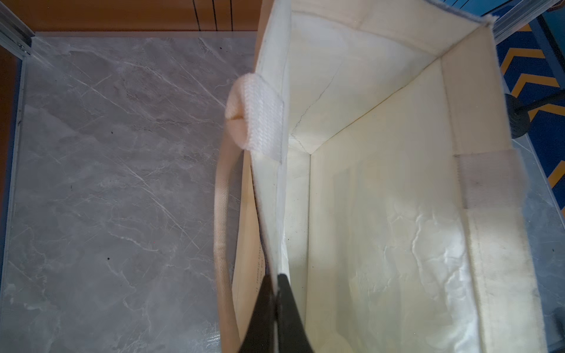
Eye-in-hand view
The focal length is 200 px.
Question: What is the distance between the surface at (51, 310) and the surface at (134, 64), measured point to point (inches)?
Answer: roughly 15.9 in

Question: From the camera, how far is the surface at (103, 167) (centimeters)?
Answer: roughly 34.1 cm

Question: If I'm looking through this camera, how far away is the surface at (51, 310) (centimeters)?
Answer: roughly 29.0 cm

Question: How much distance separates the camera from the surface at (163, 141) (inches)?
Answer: roughly 14.4 in

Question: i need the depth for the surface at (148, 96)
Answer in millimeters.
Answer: roughly 379 mm

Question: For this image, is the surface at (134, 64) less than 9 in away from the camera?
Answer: no

